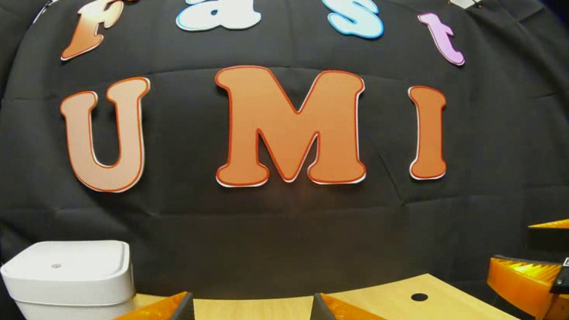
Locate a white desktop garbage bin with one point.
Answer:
(69, 282)

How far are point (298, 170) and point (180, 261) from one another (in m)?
0.335

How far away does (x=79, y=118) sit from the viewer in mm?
389

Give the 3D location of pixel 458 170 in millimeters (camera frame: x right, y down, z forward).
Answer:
(478, 20, 555)

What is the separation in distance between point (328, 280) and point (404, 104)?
506mm

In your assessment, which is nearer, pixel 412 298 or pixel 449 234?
pixel 412 298

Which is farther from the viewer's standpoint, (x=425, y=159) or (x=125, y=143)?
(x=425, y=159)

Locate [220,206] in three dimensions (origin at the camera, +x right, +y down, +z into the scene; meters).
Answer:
(-0.123, 0.102, 0.459)

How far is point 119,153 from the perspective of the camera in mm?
417

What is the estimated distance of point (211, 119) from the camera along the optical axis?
17.76 inches

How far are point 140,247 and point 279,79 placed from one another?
50.1 cm

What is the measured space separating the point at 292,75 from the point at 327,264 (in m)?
0.475

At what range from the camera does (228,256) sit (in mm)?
470

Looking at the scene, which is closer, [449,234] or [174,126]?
[174,126]

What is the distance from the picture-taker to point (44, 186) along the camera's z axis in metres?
0.364

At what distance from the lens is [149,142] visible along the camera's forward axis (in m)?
0.431

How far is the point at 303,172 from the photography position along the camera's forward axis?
0.483 m

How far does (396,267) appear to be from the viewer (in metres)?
0.566
